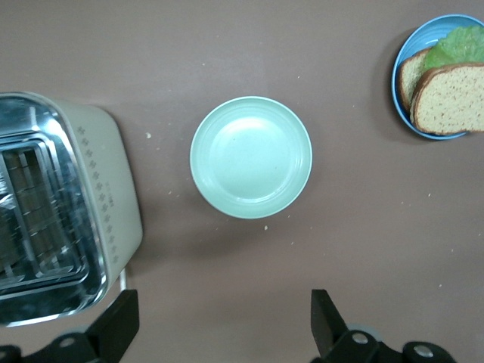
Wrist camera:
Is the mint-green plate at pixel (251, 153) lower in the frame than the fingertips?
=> no
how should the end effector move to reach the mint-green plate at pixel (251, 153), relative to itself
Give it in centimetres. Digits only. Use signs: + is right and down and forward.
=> 2.1, -8.6, 33.6
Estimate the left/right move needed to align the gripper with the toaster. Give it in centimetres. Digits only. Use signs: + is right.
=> -17.6
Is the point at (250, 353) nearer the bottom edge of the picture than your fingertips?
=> yes
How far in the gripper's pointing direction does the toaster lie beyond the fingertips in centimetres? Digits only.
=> 14.8
